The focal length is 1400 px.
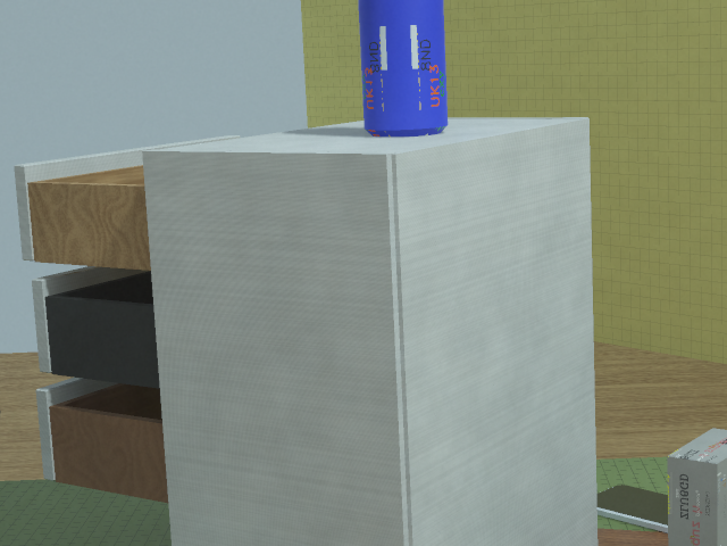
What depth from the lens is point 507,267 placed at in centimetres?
109.1

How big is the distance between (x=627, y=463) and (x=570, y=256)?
42.5cm

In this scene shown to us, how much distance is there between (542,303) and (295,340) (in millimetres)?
236

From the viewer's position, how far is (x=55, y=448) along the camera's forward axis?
47.56 inches

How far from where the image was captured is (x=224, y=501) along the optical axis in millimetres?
1081

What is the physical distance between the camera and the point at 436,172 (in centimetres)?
99.4

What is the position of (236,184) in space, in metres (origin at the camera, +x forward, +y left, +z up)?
(1.021, 0.092, 0.064)

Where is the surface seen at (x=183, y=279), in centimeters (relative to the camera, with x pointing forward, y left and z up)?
(106.6, 13.6, -0.5)

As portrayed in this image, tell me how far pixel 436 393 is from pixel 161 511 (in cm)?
53.8

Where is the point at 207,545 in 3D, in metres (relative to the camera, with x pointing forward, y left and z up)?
(1.099, 0.122, -0.212)

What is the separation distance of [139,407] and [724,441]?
1.742ft

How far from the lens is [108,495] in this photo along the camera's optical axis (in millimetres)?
1513

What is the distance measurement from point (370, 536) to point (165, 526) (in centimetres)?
45.5

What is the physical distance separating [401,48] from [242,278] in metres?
0.215

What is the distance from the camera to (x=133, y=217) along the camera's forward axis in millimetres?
1112

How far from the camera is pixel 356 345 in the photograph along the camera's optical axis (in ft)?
3.234

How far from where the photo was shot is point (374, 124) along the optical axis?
43.11 inches

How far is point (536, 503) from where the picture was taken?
1.157 metres
